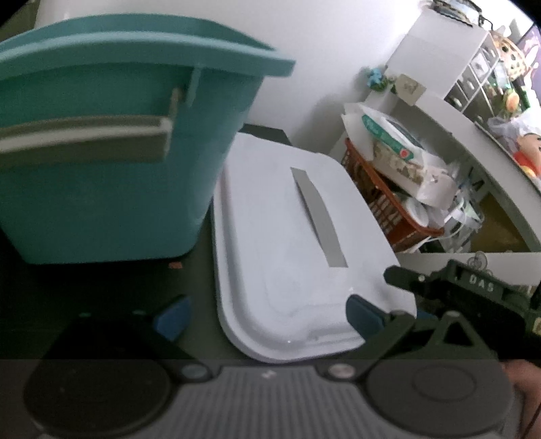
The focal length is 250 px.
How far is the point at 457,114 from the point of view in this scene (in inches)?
10.14

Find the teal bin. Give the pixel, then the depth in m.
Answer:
(111,152), 0.056 m

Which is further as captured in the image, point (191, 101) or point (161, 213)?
point (161, 213)

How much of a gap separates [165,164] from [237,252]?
3.68 inches

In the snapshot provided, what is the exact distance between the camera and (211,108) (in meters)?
0.091

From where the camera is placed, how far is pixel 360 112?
0.361 m

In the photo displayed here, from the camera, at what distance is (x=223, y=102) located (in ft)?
0.298

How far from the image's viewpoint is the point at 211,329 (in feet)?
0.533

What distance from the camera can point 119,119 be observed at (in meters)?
0.073

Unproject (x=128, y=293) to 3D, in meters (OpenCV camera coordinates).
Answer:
(-0.098, 0.040, 0.153)

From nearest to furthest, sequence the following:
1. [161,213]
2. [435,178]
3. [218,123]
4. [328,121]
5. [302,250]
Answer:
[218,123] → [161,213] → [302,250] → [435,178] → [328,121]

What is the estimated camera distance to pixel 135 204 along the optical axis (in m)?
0.122

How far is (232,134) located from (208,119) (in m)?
0.024

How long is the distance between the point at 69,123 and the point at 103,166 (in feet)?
0.105

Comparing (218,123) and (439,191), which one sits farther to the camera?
(439,191)

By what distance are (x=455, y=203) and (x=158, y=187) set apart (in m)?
0.719

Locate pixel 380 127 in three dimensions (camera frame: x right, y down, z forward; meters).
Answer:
(0.174, -0.169, 0.329)

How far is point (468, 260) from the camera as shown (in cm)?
25.1
